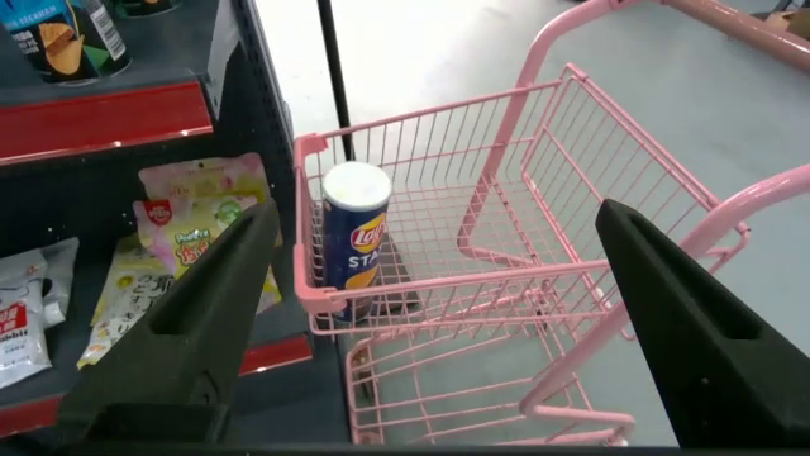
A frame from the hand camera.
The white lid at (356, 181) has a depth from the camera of 402 mm.
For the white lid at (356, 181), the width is 66 mm.
